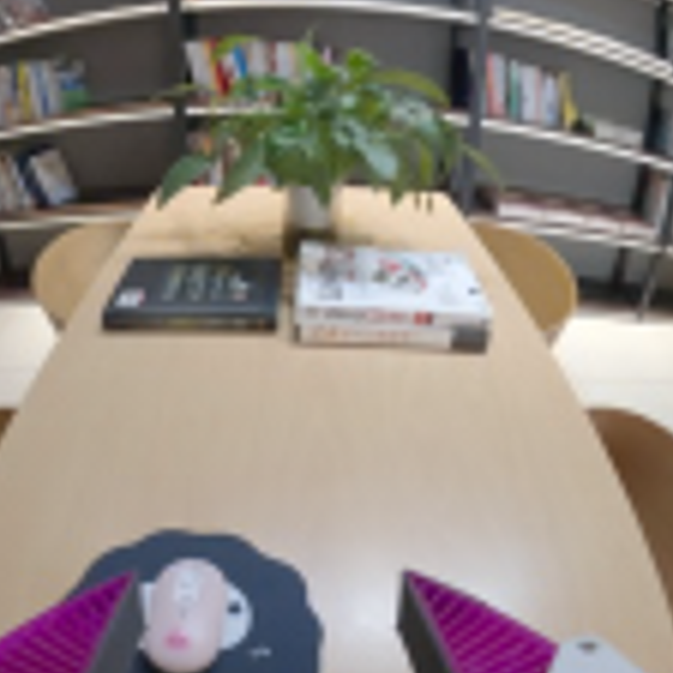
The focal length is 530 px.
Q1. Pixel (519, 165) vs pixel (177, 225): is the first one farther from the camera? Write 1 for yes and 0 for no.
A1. 1

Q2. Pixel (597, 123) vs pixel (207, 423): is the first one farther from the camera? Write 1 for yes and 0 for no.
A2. 1

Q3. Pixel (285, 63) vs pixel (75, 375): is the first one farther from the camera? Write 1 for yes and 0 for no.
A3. 1

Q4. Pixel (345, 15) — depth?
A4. The depth is 6.2 ft.

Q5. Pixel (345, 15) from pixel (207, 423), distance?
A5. I get 6.4 ft.

